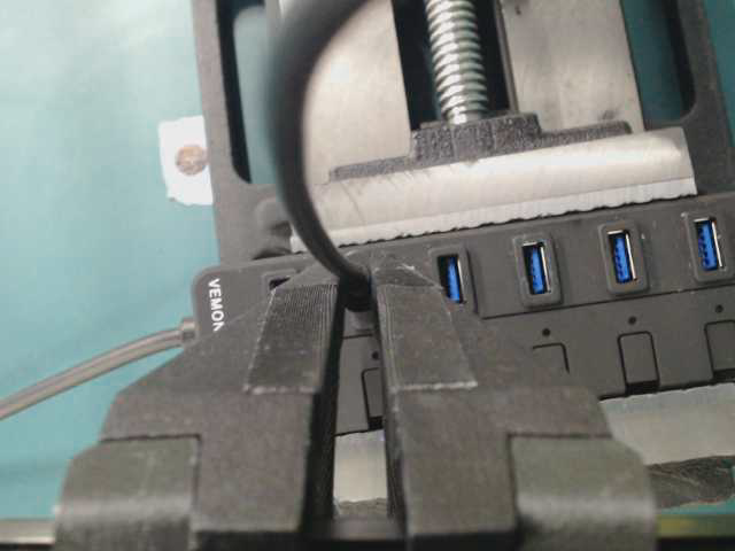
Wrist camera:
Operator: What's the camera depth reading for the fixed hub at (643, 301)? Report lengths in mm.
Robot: ~178 mm
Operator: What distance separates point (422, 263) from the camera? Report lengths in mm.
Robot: ~183 mm
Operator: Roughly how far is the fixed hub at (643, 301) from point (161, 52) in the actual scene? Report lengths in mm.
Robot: ~177 mm
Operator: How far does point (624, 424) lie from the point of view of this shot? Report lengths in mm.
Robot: ~176 mm
